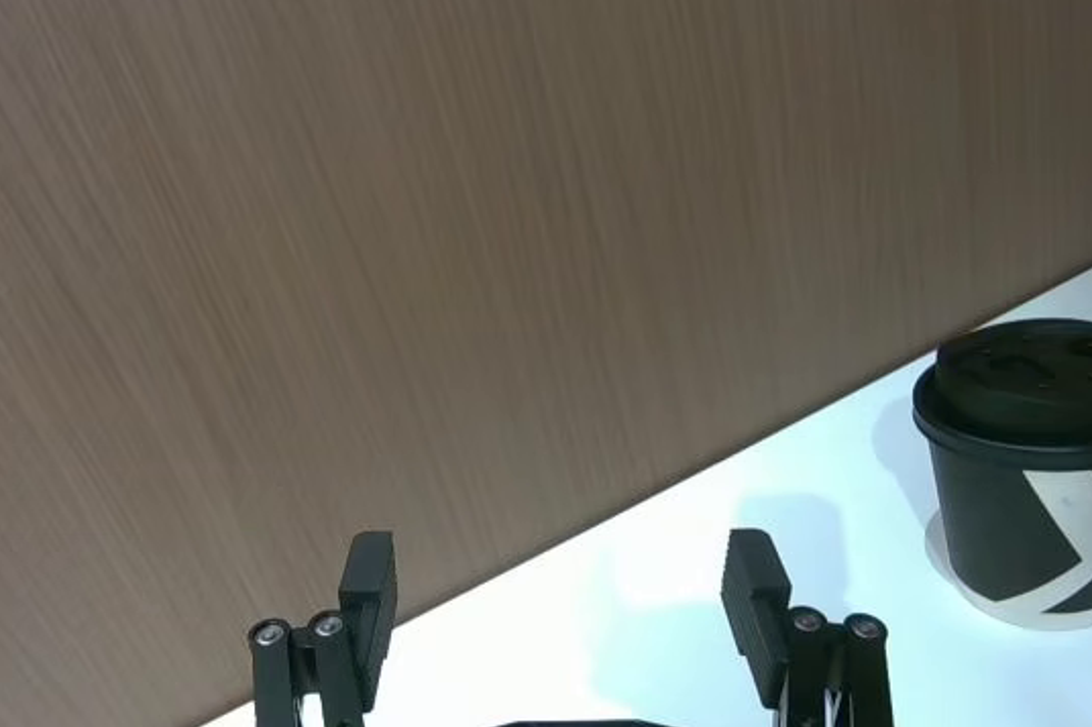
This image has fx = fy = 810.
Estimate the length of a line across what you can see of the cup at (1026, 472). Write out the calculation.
Real size ≈ 12.4 cm
Edge pixels: (980, 607), (1078, 320)
Size in pixels = sqrt((1078 - 980)^2 + (607 - 320)^2) = 303 px
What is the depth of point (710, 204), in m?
0.45
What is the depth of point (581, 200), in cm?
41.0
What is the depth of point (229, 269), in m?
0.35
